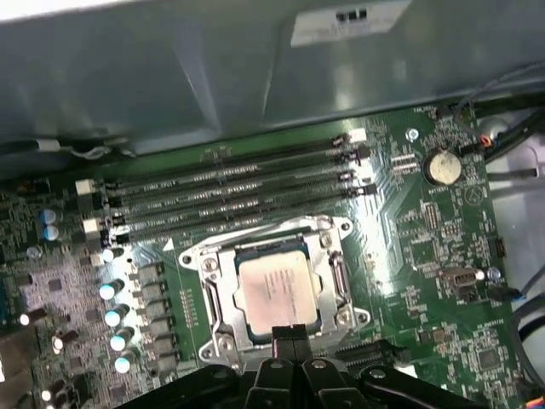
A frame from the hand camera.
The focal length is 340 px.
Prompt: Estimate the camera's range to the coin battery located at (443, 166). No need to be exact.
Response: approx. 20 centimetres

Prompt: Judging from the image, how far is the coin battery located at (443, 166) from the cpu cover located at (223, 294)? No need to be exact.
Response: approx. 15 centimetres

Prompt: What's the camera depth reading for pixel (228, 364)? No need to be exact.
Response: approx. 19 centimetres

